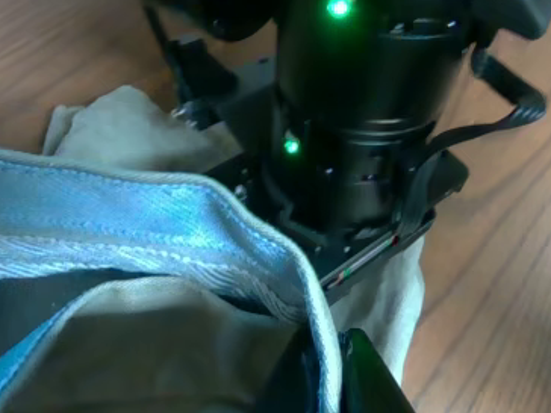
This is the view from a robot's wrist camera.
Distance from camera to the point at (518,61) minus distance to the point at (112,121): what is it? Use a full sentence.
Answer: Taking the point at (112,121) as the reference, the point at (518,61) is farther away by 10.8 centimetres.
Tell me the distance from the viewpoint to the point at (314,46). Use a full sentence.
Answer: The distance between the camera and the point at (314,46) comes out to 12.4 centimetres.
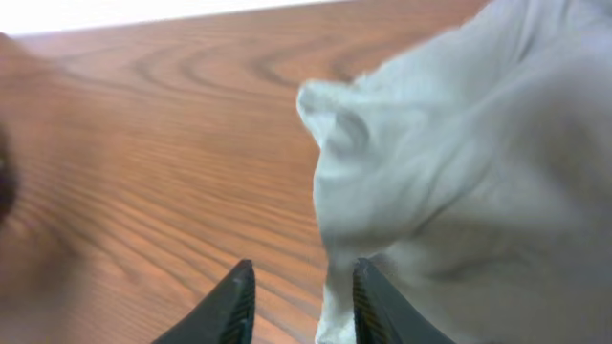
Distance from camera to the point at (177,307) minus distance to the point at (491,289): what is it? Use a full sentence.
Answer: Taking the point at (491,289) as the reference, the point at (177,307) is farther away by 6.6 centimetres.
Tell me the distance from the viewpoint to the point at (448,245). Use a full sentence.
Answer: The distance between the camera and the point at (448,245) comes out to 19.6 centimetres.
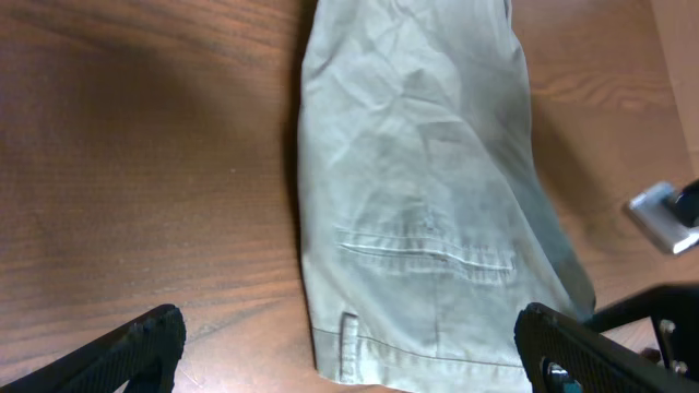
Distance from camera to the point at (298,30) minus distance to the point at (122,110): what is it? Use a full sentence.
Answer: Taking the point at (122,110) as the reference, the point at (298,30) is farther away by 7.6 centimetres.
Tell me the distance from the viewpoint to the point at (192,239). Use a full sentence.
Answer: The distance between the camera and the point at (192,239) comes out to 23.8 centimetres.
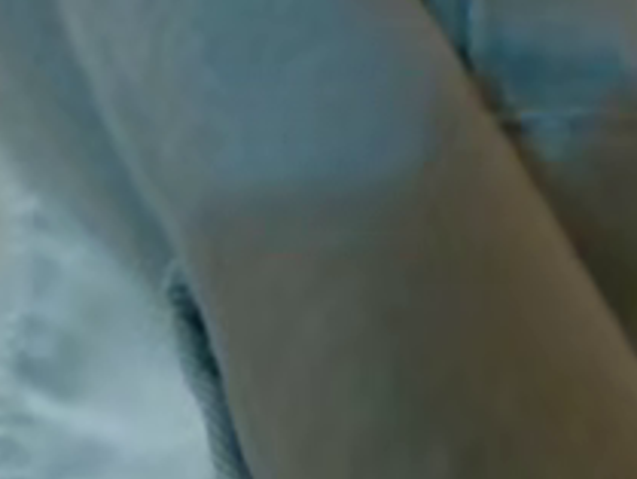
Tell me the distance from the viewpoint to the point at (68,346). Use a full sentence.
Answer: The distance between the camera and the point at (68,346) comes out to 25.8 centimetres.
